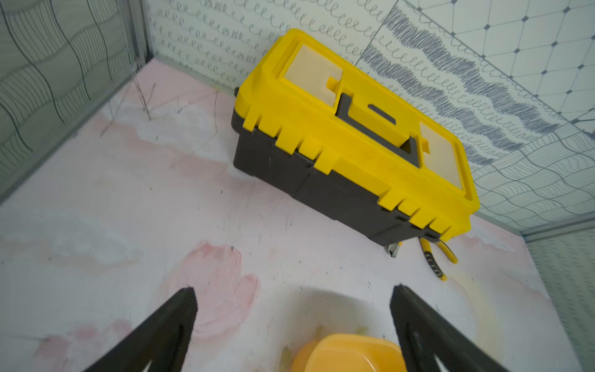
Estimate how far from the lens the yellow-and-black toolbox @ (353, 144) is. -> about 243 mm
